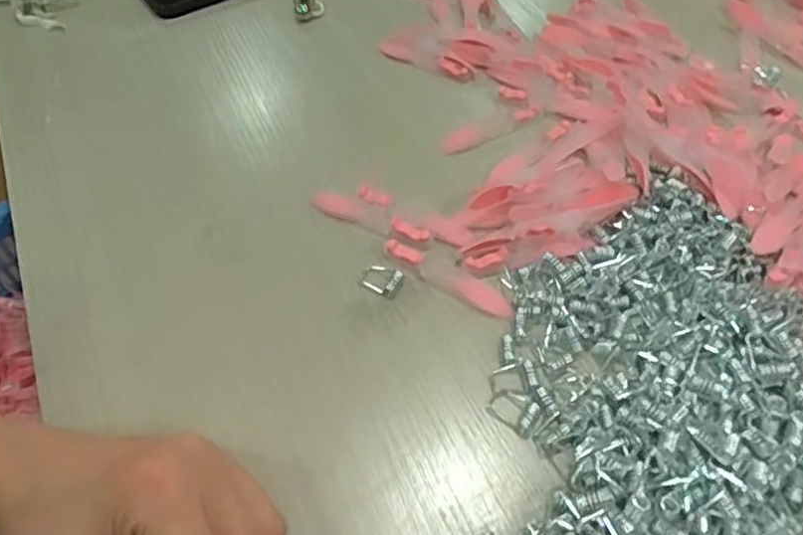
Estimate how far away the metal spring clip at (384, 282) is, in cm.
35.1
